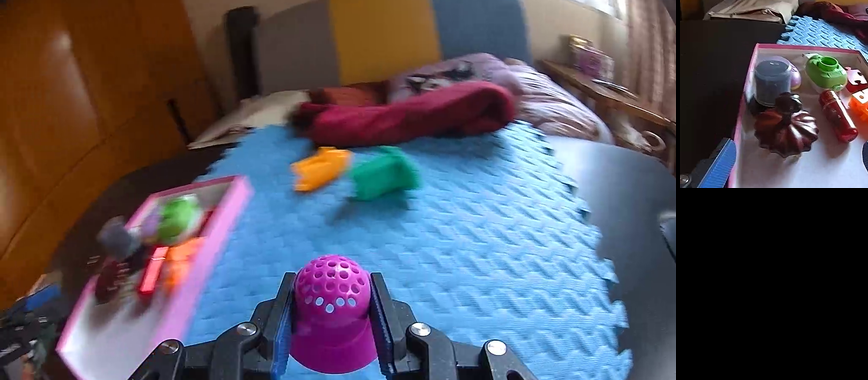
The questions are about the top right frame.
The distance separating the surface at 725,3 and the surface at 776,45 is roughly 59.2 centimetres.
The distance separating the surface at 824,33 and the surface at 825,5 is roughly 27.0 centimetres.
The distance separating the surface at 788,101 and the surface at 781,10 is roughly 54.4 centimetres.
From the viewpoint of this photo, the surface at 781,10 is 61.7 centimetres away.
